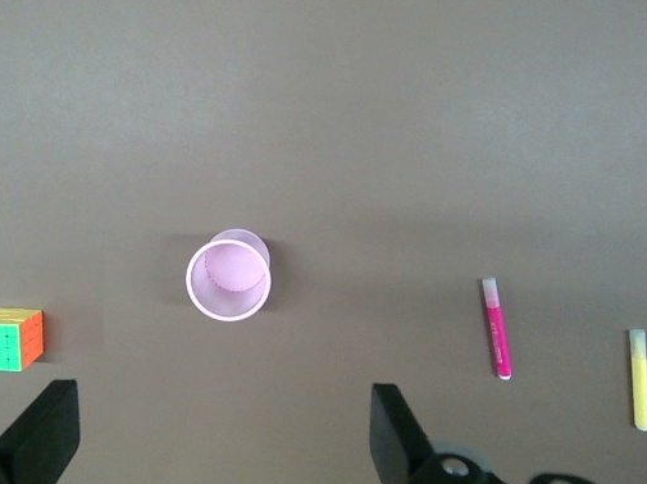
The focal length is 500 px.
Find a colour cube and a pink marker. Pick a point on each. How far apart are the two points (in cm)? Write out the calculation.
Colour cube: pixel (9, 343), depth ≈ 59.4 cm
Pink marker: pixel (490, 284), depth ≈ 60.3 cm
Offset in the image plane ≈ 58.6 cm
Depth offset = 60.3 - 59.4 = 0.9 cm
Total distance = √(offset in the image plane² + depth offset²) = √(58.6² + 0.9²) = 58.6 cm
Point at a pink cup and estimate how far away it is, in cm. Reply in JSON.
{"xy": [228, 272], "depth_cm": 60.2}
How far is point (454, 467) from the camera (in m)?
0.103
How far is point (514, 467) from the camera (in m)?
0.634
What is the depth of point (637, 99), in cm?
56.6
